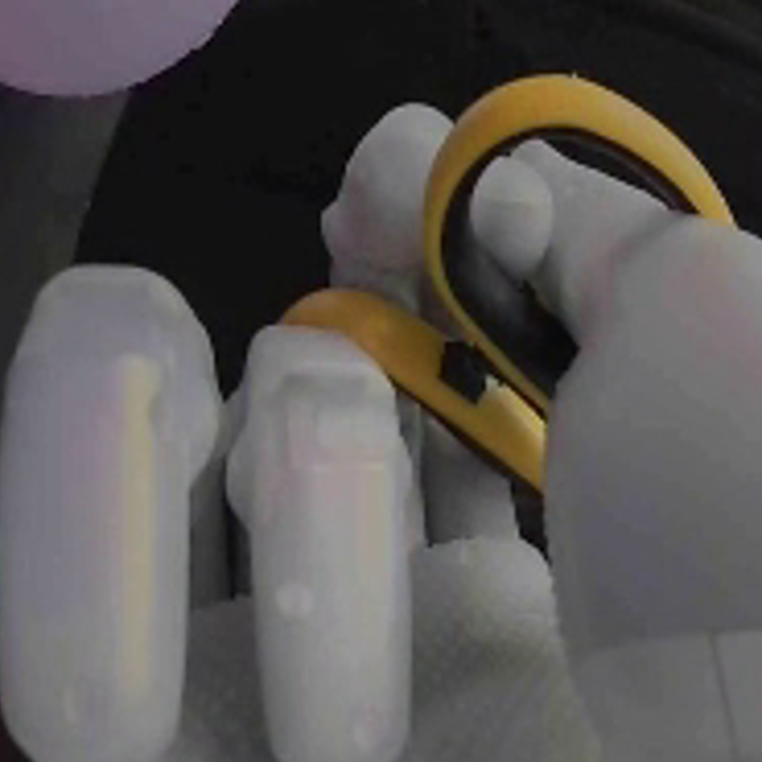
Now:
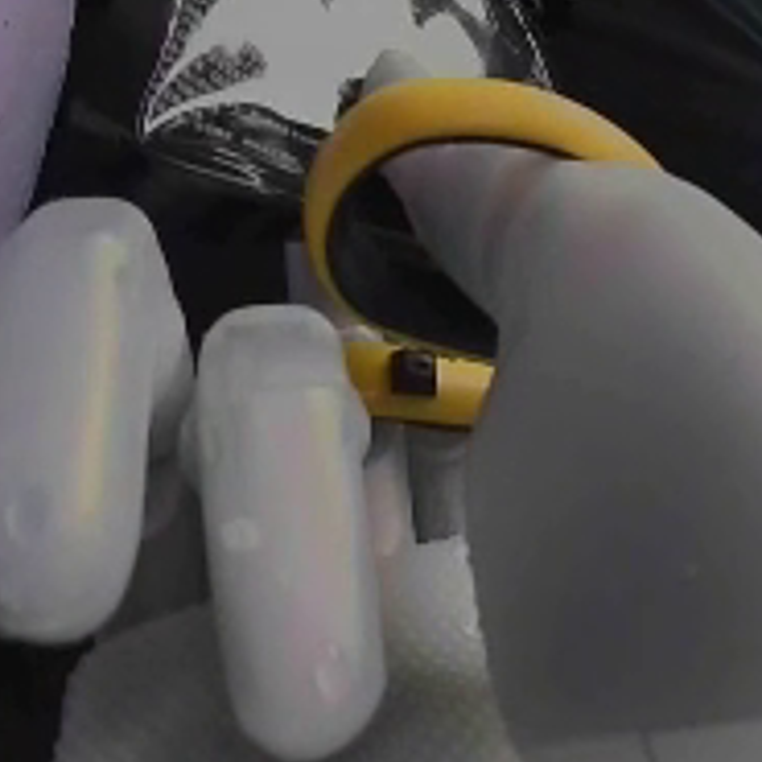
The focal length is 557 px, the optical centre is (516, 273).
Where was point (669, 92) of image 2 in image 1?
out of view
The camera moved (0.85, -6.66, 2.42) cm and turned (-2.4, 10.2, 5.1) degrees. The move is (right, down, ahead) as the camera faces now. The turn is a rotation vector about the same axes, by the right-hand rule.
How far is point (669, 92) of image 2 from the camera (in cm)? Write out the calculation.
In image 1: out of view, so can't triangulate
Estimated depth ≈ 114.2 cm
